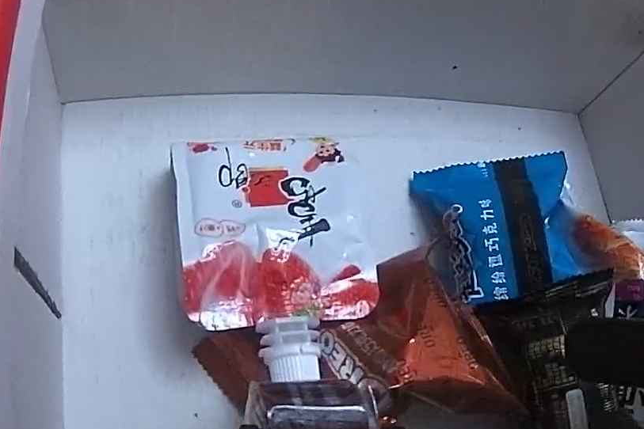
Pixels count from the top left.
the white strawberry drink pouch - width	65 mm
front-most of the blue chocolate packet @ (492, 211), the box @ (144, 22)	The box
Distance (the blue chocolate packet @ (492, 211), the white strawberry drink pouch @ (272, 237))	93 mm
